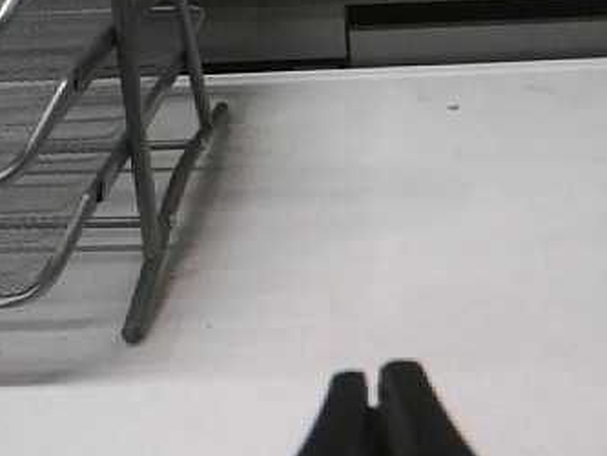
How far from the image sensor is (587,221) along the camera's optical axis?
0.514m

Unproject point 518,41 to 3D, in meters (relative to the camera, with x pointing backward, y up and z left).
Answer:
(-0.732, 0.156, -0.179)

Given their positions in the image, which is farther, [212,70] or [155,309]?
[212,70]

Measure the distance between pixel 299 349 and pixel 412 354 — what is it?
0.055 m

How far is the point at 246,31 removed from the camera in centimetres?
74.6

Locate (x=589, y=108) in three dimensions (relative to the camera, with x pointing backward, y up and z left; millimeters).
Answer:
(-645, 88, -210)

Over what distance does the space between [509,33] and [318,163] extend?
0.767ft

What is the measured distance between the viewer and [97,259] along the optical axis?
0.522 metres

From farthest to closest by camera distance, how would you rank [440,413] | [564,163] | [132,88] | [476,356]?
[564,163] > [132,88] > [476,356] > [440,413]

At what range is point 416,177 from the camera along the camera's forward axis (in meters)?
0.578

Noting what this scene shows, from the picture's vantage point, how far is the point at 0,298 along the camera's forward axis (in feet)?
1.358

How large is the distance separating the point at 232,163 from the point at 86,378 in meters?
0.223

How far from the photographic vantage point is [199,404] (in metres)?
0.410

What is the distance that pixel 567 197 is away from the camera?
0.539 meters

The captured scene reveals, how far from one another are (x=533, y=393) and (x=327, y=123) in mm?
316

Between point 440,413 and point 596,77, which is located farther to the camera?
point 596,77

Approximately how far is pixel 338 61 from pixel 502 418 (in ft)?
1.420

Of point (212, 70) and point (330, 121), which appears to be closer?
point (330, 121)

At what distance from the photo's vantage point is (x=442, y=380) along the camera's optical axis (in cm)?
40.7

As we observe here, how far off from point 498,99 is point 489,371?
1.026 ft

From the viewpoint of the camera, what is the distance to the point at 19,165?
39.0 cm

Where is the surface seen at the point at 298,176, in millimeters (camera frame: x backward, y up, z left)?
(-591, 34, 4)

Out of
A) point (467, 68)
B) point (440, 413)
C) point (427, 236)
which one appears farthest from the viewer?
point (467, 68)
